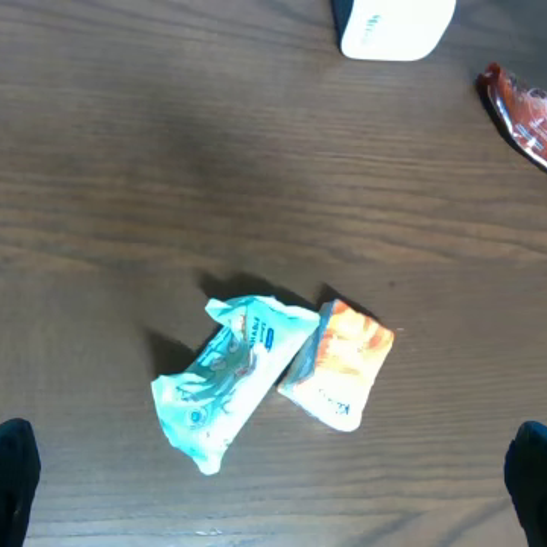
Operator: If the column index for the teal packet @ column 207, row 397 were accidentally copied from the snack packet @ column 335, row 369, would it be too small or too large, with columns numbered left to right?
A: too large B: too small
Robot: A
Operator: If we keep only the pixel columns to the right of the teal packet @ column 207, row 397's center, is the snack packet @ column 335, row 369's center kept?
A: no B: yes
Robot: B
